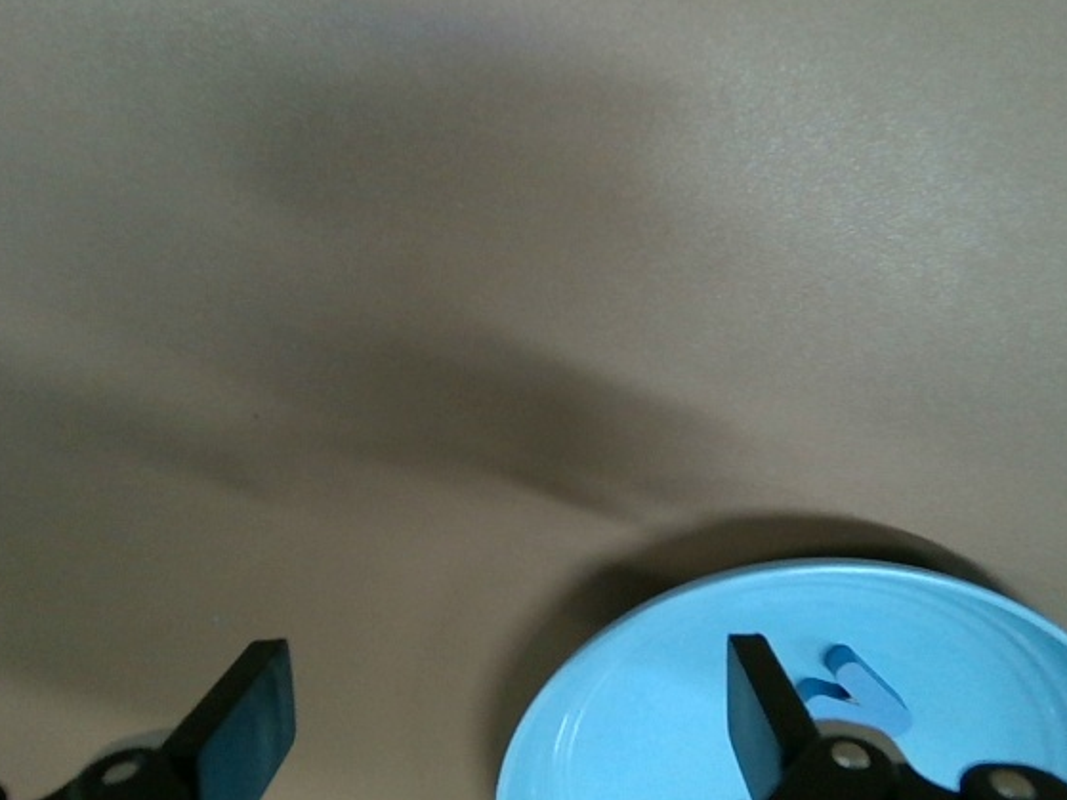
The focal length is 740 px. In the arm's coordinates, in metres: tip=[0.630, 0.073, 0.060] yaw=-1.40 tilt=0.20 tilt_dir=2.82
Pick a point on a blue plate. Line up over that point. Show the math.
Blue plate: pixel (709, 737)
Going straight down, the gripper lands at: (541, 515)
Error right in the picture ≈ 0.054 m
Error up in the picture ≈ -0.077 m
Picture right, in the arm's axes = (cos(yaw), sin(yaw)) = (cos(-1.40), sin(-1.40)) = (0.170, -0.985)
Picture up, in the arm's axes = (-sin(yaw), cos(yaw)) = (0.985, 0.170)
Move = error right × picture right + error up × picture up = 0.054 × (0.170, -0.985) + (-0.077) × (0.985, 0.170) = (-0.067, -0.066) m
Target = tip + move = (0.630, 0.073) + (-0.067, -0.066) = (0.563, 0.007) m
Length of the move = √((-0.067)² + (-0.066)²) = 0.094 m
Lined up to begin with (within 0.02 m)? 0.094 ≥ 0.02, so no
